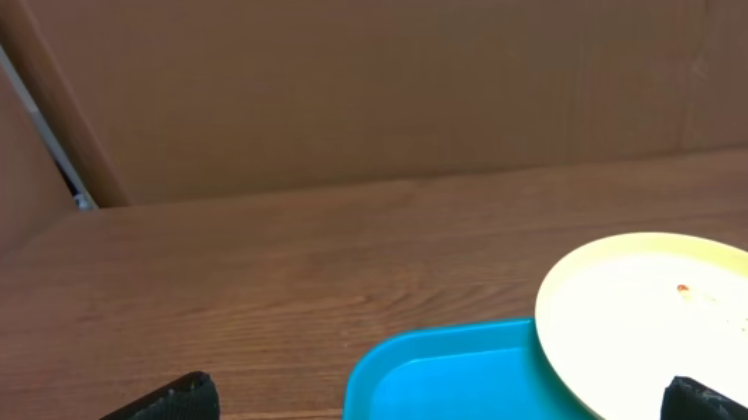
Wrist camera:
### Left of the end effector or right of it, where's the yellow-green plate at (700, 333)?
right

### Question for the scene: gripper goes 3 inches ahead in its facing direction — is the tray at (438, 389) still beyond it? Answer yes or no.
yes

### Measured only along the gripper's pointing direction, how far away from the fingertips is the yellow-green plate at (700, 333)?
roughly 7.0 inches

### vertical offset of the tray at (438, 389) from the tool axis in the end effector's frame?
down 6.0 inches

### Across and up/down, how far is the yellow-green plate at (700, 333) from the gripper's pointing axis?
right 7.0 inches, down 4.9 inches

